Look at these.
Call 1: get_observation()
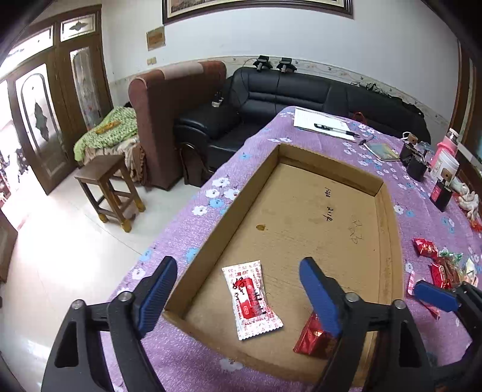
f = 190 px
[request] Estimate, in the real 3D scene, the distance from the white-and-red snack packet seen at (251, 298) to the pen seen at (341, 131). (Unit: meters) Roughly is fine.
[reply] 0.53
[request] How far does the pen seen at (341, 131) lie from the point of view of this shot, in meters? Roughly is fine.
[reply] 0.45
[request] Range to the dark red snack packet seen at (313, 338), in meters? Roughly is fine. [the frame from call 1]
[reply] 0.11
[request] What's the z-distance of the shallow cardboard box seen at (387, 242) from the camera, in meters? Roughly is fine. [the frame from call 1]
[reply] 0.18
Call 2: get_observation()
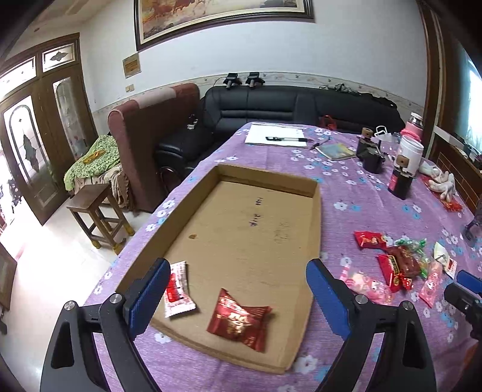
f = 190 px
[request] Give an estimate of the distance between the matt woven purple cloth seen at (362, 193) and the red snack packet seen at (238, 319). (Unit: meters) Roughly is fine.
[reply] 0.34
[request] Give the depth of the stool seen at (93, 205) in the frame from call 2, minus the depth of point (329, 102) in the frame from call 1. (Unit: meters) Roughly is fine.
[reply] -0.21
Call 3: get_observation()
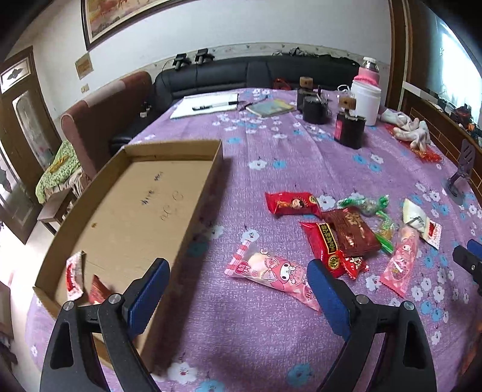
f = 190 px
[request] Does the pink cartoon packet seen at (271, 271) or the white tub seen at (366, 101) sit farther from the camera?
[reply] white tub
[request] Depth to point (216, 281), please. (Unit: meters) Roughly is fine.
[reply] 0.16
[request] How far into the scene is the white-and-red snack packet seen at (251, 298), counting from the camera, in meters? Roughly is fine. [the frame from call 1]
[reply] 0.15
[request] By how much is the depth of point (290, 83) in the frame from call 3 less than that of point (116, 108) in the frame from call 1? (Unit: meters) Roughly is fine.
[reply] 0.70
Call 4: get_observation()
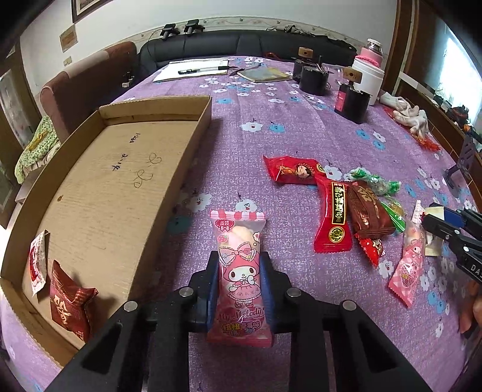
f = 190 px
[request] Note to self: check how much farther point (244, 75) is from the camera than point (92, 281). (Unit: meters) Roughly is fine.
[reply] 0.24
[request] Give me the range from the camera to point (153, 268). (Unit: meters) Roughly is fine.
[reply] 0.12
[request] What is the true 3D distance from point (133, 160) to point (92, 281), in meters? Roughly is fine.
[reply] 0.14
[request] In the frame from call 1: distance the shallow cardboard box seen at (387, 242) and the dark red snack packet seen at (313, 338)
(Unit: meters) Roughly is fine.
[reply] 0.16
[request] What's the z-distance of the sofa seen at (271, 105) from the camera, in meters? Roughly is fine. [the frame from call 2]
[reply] 1.30
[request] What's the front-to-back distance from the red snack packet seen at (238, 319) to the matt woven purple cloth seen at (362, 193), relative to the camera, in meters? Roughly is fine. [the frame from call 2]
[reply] 0.17
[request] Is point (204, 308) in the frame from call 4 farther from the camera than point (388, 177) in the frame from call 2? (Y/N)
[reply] N.
